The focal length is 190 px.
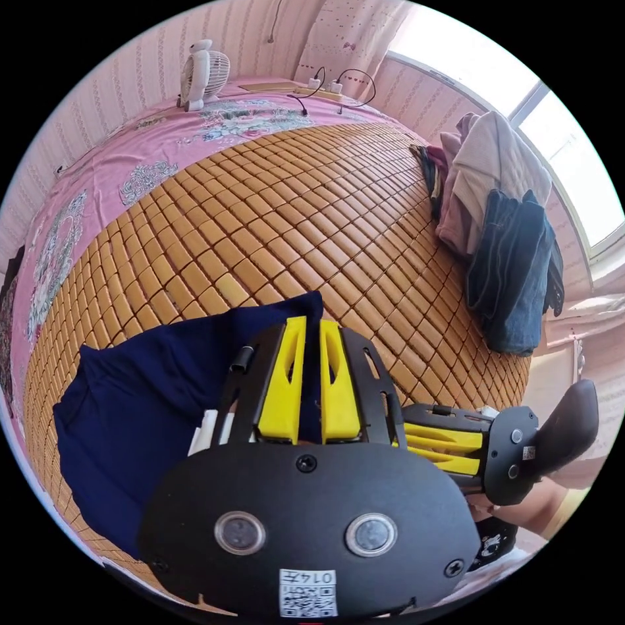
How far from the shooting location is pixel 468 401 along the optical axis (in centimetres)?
19.5

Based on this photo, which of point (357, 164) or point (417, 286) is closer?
point (417, 286)

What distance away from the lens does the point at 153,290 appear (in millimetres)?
162

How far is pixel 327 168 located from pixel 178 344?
336 mm

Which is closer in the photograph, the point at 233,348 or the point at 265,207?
the point at 233,348

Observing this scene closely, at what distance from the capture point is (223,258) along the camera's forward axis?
0.615ft

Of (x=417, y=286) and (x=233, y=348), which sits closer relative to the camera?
(x=233, y=348)

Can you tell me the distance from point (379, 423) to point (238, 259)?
197mm

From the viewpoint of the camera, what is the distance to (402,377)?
0.609 feet

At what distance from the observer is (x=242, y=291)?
0.597 ft

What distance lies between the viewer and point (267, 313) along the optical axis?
0.539 feet

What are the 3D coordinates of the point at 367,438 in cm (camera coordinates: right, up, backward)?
(2.0, -4.5, -5.5)

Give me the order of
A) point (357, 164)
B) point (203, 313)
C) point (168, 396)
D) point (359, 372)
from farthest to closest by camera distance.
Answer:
point (357, 164) > point (203, 313) > point (168, 396) > point (359, 372)

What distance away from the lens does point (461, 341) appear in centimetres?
21.8

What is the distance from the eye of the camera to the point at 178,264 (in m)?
0.175

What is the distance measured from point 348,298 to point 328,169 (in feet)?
0.786

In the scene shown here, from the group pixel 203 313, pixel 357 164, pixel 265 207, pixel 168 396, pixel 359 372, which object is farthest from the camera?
pixel 357 164

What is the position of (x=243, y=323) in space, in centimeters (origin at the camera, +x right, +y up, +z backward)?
(-6.1, -1.0, -15.7)

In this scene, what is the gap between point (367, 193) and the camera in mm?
263

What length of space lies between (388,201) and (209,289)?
30.3 centimetres

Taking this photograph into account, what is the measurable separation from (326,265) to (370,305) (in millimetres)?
69

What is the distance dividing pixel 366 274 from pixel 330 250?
5.2cm

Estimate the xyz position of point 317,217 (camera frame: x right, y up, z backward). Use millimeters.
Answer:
(7, 126, -227)
